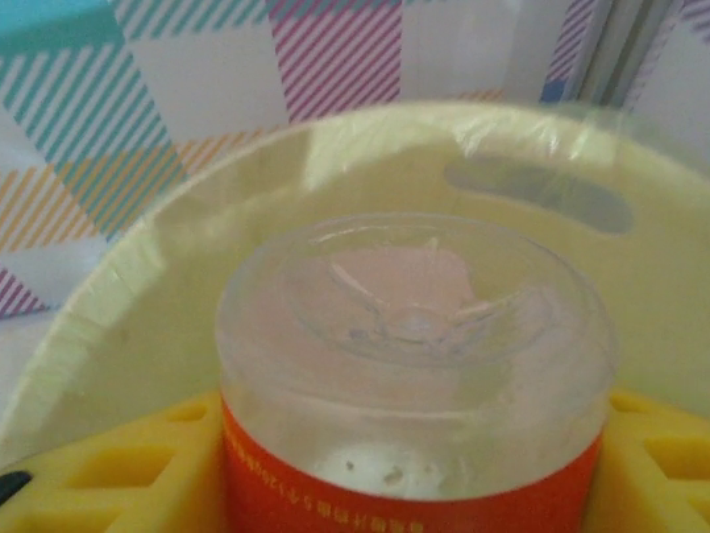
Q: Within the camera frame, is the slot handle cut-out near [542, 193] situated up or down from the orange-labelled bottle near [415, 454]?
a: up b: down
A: a
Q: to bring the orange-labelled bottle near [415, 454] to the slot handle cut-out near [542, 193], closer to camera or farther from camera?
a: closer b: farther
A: b
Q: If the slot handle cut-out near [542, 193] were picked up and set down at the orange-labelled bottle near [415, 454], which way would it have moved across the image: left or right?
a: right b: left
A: b
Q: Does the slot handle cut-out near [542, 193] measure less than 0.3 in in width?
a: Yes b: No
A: b
